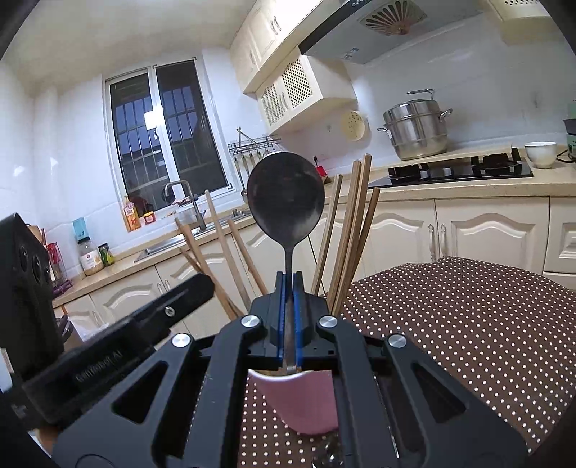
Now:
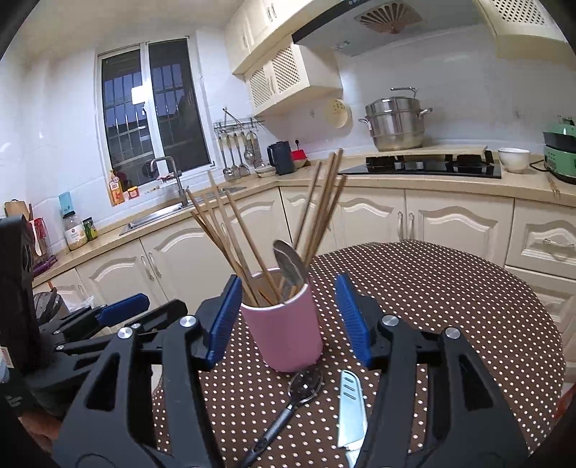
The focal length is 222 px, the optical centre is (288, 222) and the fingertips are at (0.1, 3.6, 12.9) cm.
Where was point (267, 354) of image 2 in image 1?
[286, 416]
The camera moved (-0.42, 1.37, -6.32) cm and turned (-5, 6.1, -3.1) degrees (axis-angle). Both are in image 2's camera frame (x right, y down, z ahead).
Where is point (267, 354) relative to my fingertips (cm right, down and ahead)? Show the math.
In image 1: (286, 416)
Lens distortion: too large to triangulate
Depth ~ 21.9 cm
Right of the camera ~ -2.4 cm
Down from the camera ~ 15.0 cm
Offset = (right, down, depth) - fingertips = (-2.4, 15.0, 21.9) - (0.1, 3.6, 12.9) = (-2.5, 11.4, 9.0) cm
Would closing now pinch that exact spot? no
